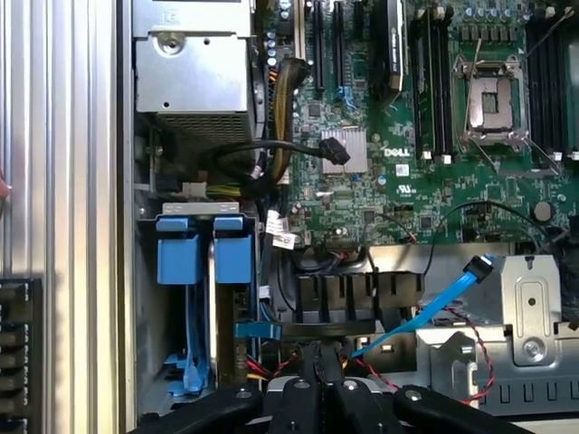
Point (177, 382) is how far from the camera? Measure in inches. 9
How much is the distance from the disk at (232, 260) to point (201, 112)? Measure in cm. 9
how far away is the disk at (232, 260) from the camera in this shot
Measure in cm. 21
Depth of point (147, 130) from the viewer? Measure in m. 0.22
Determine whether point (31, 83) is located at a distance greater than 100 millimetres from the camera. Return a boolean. true
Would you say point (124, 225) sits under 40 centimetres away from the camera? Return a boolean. true
